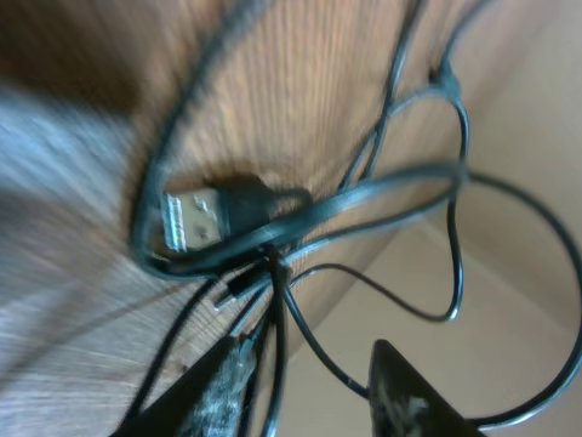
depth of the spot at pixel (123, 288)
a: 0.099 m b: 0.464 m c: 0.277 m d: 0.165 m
a
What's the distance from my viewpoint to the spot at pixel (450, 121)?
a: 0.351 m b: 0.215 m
a
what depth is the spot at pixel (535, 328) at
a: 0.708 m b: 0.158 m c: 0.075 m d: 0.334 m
a
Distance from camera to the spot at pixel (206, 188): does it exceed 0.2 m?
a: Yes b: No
b
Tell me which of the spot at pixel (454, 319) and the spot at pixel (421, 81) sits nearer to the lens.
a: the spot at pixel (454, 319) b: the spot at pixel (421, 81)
b
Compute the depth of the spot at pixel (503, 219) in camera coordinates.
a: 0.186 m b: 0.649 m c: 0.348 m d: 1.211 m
b
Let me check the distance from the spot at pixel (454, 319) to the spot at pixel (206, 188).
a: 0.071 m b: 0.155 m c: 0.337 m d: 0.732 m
d
